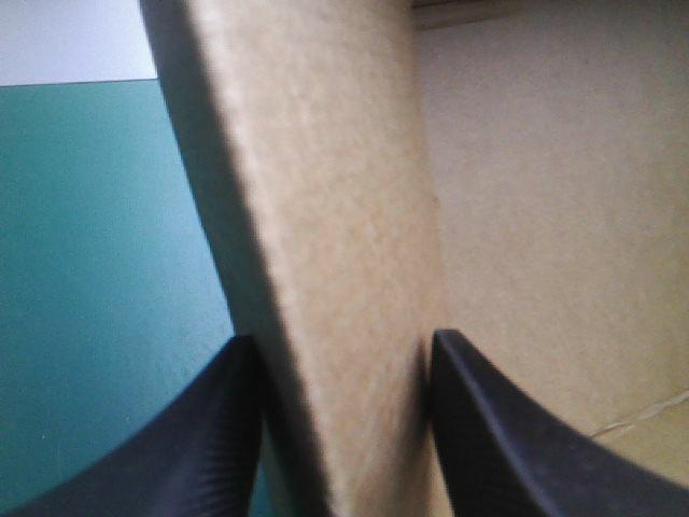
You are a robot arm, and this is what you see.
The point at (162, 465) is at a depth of 2.8 inches.
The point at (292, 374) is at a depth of 3.5 inches.
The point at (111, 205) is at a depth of 15.4 inches.
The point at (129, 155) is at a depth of 16.3 inches.
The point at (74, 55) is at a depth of 17.6 inches.
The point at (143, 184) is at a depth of 15.9 inches.
